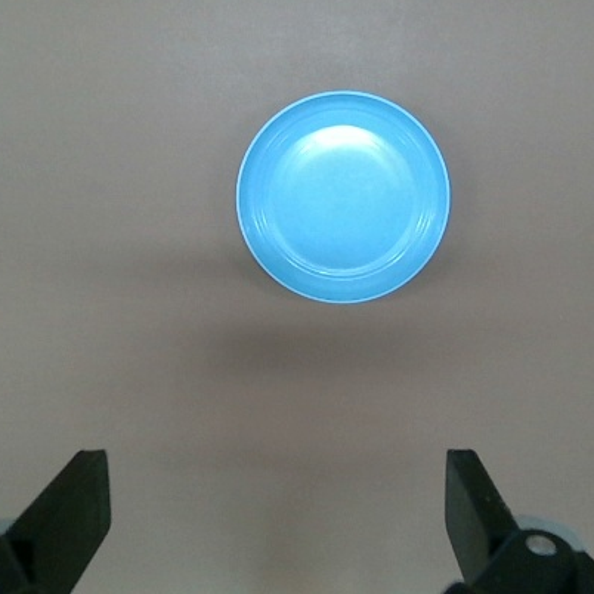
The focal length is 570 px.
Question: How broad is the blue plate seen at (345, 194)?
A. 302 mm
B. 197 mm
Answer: B

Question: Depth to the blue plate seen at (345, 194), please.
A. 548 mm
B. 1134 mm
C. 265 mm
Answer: A

